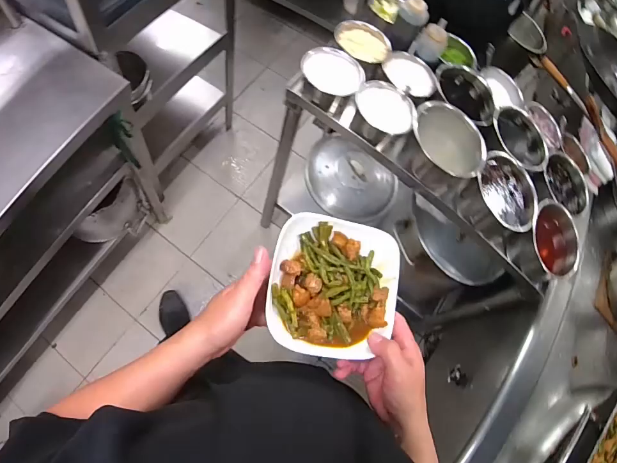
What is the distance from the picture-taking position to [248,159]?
1622mm

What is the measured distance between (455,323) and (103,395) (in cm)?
107.3

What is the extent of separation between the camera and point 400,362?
39.0 centimetres

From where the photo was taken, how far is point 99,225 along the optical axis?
1027 mm

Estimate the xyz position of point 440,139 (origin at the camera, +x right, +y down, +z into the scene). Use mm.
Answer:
(273, -174, 745)

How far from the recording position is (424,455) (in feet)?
1.263

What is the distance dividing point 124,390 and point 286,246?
236mm

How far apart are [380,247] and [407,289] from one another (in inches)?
33.82

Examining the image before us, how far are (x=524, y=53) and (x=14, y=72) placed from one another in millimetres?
1792

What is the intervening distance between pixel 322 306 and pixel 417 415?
16.6cm

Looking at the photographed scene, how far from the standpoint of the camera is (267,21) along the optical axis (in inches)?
72.06

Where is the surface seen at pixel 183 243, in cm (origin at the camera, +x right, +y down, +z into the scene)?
(-48.6, 5.0, 148.2)

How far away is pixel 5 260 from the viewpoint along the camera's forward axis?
73.5 cm

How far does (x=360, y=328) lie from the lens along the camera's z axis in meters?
0.442

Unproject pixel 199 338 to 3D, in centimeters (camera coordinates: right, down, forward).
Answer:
(-10.6, 10.8, 37.4)

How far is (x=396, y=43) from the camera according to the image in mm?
791

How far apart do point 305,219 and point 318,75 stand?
41.8 cm

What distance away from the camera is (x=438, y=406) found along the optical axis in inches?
46.17
